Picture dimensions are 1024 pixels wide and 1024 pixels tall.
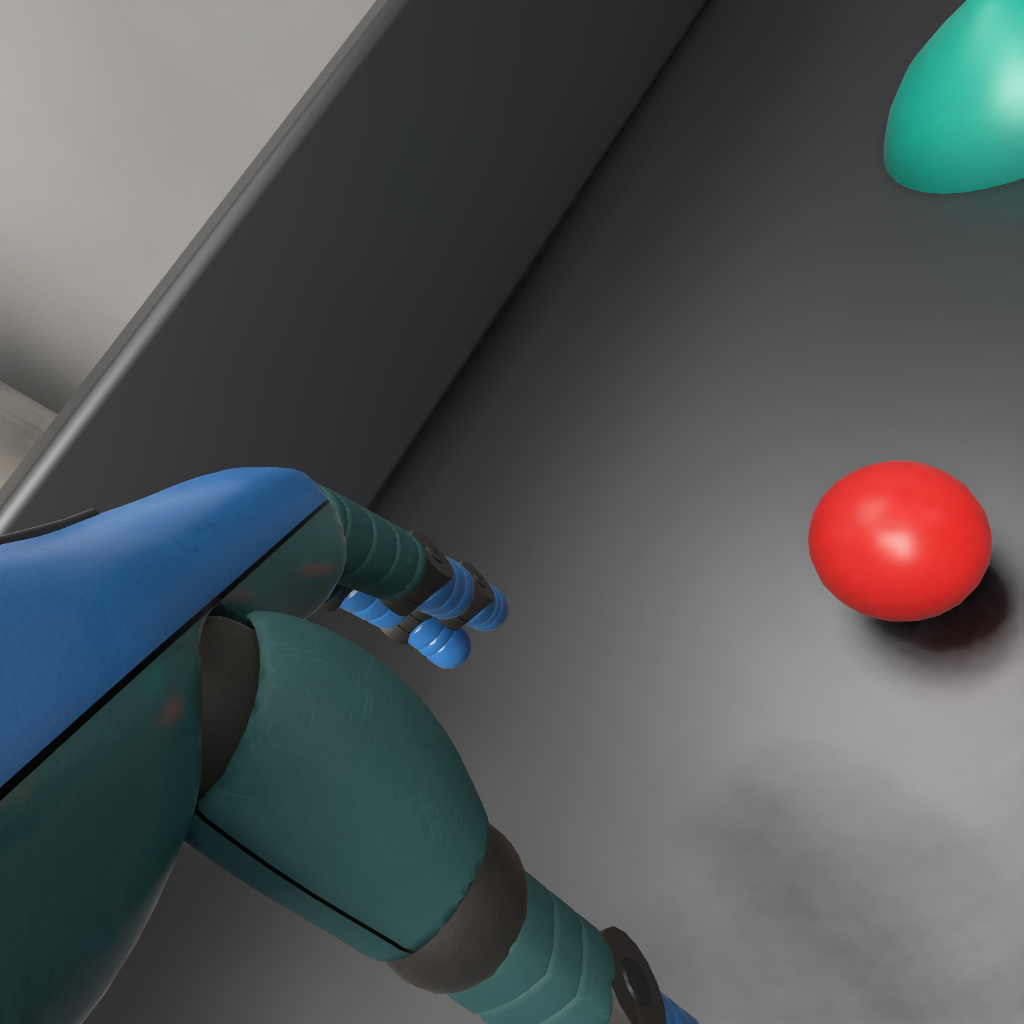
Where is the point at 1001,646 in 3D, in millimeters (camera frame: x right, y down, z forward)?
(162, 45, 232)

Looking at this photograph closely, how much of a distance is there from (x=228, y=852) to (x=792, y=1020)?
216mm

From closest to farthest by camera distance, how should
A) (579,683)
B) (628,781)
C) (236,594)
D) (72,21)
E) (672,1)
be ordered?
(236,594) → (628,781) → (579,683) → (672,1) → (72,21)

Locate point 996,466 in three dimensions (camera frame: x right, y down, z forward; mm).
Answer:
(182, -17, 263)

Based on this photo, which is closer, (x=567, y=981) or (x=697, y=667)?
(x=567, y=981)

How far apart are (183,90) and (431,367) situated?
2.160ft

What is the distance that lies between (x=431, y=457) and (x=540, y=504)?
0.451 ft

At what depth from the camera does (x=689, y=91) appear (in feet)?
1.854

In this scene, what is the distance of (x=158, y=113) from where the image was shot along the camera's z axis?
88.1 cm

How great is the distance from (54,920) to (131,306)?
1.017m

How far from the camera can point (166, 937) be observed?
0.431 m

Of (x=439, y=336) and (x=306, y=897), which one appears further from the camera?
(x=439, y=336)

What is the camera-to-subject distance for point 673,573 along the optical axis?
33.1 centimetres

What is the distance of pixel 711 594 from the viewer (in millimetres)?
312

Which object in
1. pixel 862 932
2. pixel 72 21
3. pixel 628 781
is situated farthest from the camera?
pixel 72 21

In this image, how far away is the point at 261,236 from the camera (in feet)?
1.460

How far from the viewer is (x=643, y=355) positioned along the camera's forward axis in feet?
1.407

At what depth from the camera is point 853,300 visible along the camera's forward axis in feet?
1.139

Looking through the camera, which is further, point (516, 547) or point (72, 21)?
point (72, 21)

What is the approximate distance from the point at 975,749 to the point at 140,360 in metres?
0.452

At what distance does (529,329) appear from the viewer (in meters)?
0.531

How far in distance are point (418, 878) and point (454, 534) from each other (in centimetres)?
37.4

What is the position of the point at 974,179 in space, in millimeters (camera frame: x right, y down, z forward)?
(219, -157, 332)
